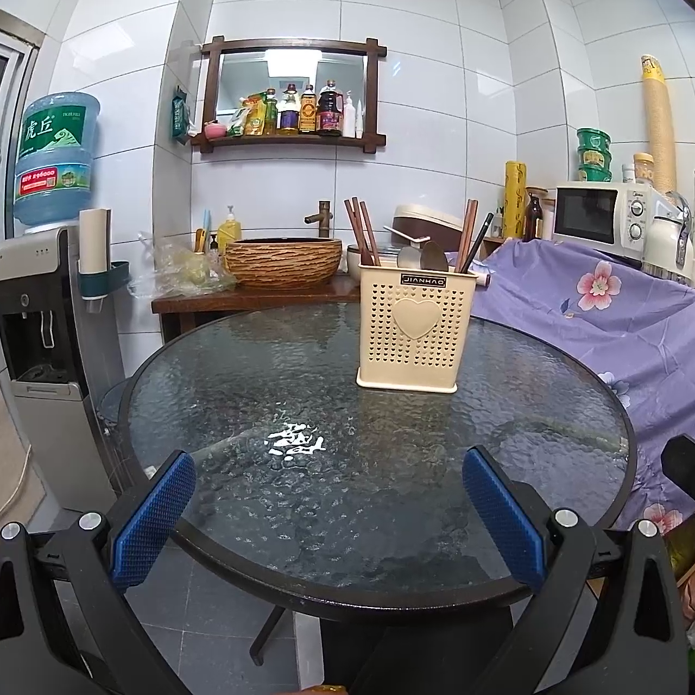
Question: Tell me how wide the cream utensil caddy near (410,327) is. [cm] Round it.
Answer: 13

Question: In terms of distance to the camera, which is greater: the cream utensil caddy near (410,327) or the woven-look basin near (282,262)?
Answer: woven-look basin

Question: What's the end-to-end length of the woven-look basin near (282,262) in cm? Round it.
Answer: 37

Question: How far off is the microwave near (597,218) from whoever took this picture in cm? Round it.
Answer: 77

